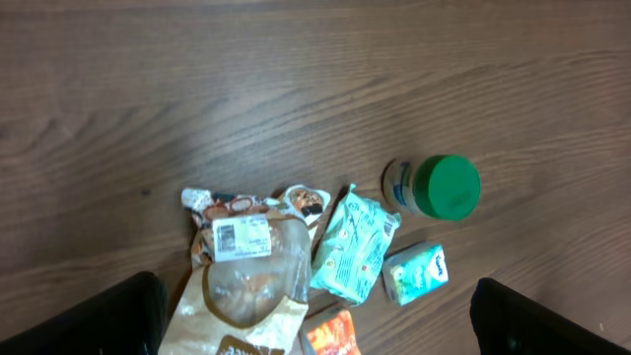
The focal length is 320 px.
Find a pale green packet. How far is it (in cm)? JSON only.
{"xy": [362, 227], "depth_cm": 34.9}
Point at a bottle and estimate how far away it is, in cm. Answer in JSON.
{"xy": [430, 186], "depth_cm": 30.6}
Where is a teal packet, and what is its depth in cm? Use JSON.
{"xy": [415, 267], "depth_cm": 37.2}
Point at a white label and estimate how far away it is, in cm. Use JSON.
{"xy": [242, 236], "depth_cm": 27.8}
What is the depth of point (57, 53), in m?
0.27
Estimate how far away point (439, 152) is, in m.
0.41
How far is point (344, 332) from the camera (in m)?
0.34
